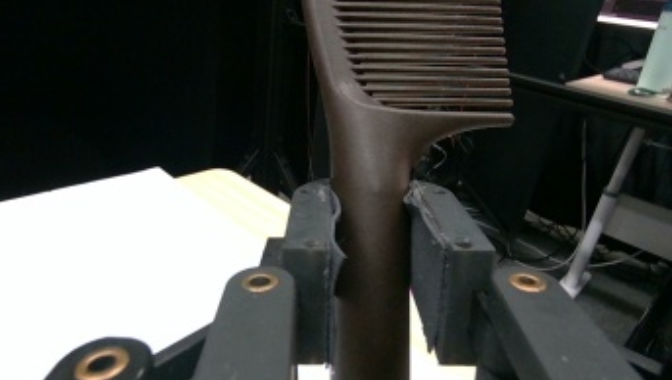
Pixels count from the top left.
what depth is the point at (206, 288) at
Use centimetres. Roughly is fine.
34
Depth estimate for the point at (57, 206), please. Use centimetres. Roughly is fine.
42
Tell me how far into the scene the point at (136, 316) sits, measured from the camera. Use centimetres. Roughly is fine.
30
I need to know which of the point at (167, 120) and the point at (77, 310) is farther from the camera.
point at (167, 120)
